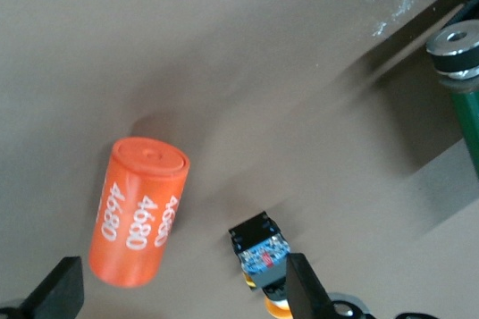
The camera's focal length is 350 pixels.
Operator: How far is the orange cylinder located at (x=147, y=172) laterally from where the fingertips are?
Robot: 0.023 metres to the left
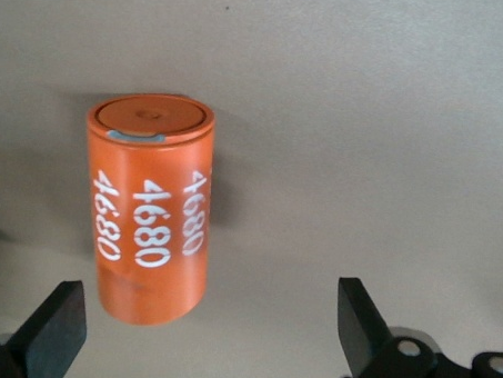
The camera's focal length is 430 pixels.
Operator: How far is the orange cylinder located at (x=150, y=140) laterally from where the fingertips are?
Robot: 0.020 metres to the left
